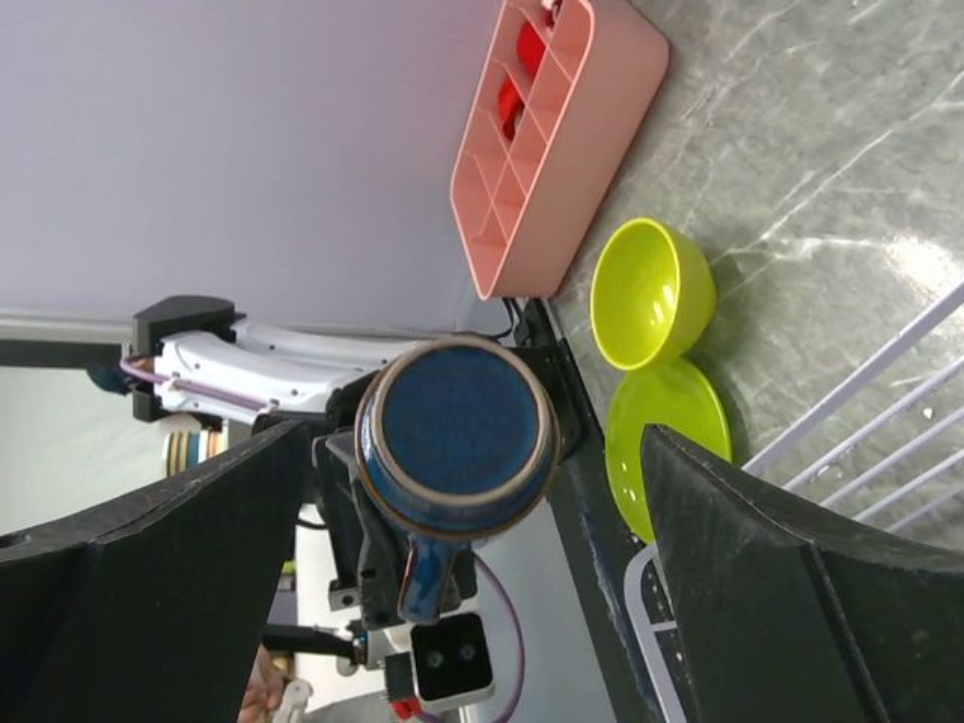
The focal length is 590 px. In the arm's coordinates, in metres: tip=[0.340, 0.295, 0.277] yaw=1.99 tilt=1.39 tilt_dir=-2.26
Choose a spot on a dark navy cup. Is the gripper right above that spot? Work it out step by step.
Dark navy cup: pixel (457, 428)
Where the gripper would land: right of the image
Gap right in the image ≈ -0.018 m
Gap up in the image ≈ 0.002 m
Image right, in the arm's axes = (cos(yaw), sin(yaw)) = (cos(1.99), sin(1.99)) = (-0.407, 0.913)
Image up, in the arm's axes = (-sin(yaw), cos(yaw)) = (-0.913, -0.407)
Move = gap right × image right + gap up × image up = -0.018 × (-0.407, 0.913) + 0.002 × (-0.913, -0.407) = (0.005, -0.017) m
New position = tip + move = (0.340, 0.295) + (0.005, -0.017) = (0.345, 0.278) m
Distance to move = √(0.005² + (-0.017)²) = 0.018 m
Lined up (within 0.02 m)? 0.018 < 0.02, so yes
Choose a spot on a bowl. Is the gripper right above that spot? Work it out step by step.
Bowl: pixel (654, 289)
Where the gripper would land: right of the image
Gap right in the image ≈ -0.229 m
Gap up in the image ≈ 0.136 m
Image right, in the arm's axes = (cos(yaw), sin(yaw)) = (cos(1.99), sin(1.99)) = (-0.407, 0.913)
Image up, in the arm's axes = (-sin(yaw), cos(yaw)) = (-0.913, -0.407)
Move = gap right × image right + gap up × image up = -0.229 × (-0.407, 0.913) + 0.136 × (-0.913, -0.407) = (-0.031, -0.264) m
New position = tip + move = (0.340, 0.295) + (-0.031, -0.264) = (0.309, 0.031) m
Distance to move = √((-0.031)² + (-0.264)²) = 0.266 m
Lined up (within 0.02 m)? 0.266 ≥ 0.02, so no
